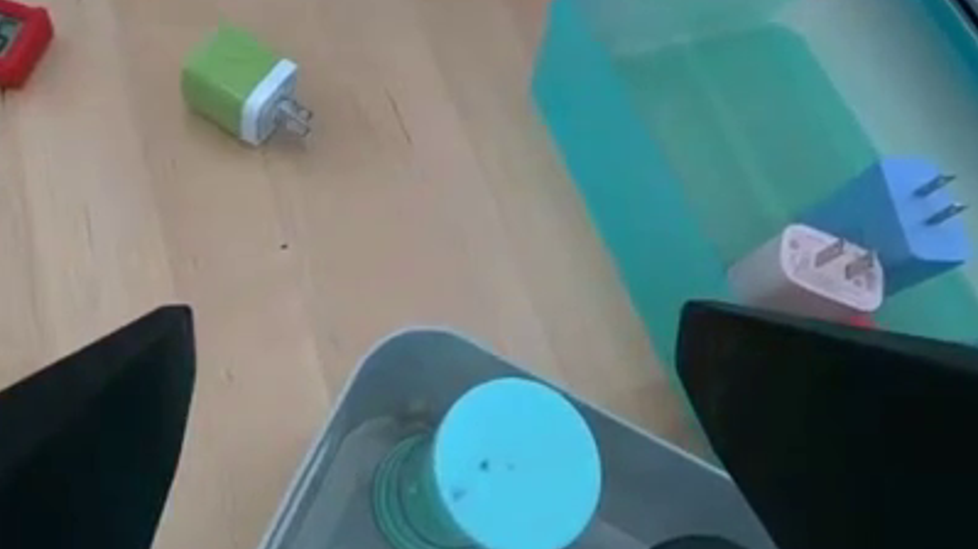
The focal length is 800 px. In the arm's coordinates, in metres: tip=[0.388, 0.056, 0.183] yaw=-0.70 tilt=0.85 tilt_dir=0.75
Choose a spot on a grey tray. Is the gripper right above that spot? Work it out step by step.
Grey tray: pixel (324, 528)
Spot straight below the gripper: (328, 510)
Offset right in the image ~ -0.001 m
Offset up in the image ~ -0.006 m
Image right, in the arm's axes = (cos(yaw), sin(yaw)) = (cos(-0.70), sin(-0.70)) = (0.765, -0.644)
Image up, in the arm's axes = (-sin(yaw), cos(yaw)) = (0.644, 0.765)
Move = offset right * image right + offset up * image up = -0.001 * (0.765, -0.644) + (-0.006) * (0.644, 0.765) = (-0.005, -0.004) m
Goal = tip + move = (0.388, 0.056) + (-0.005, -0.004) = (0.383, 0.052) m
Distance to move = sqrt((-0.005)**2 + (-0.004)**2) = 0.006 m
Lined up (within 0.02 m)? 0.006 < 0.02, so yes
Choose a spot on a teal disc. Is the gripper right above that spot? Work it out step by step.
Teal disc: pixel (518, 466)
Spot straight below the gripper: (328, 510)
Offset right in the image ~ 0.040 m
Offset up in the image ~ -0.001 m
Image right, in the arm's axes = (cos(yaw), sin(yaw)) = (cos(-0.70), sin(-0.70)) = (0.765, -0.644)
Image up, in the arm's axes = (-sin(yaw), cos(yaw)) = (0.644, 0.765)
Move = offset right * image right + offset up * image up = 0.040 * (0.765, -0.644) + (-0.001) * (0.644, 0.765) = (0.030, -0.027) m
Goal = tip + move = (0.388, 0.056) + (0.030, -0.027) = (0.418, 0.029) m
Distance to move = sqrt(0.030**2 + (-0.027)**2) = 0.040 m
Lined up (within 0.02 m)? 0.040 >= 0.02, so no
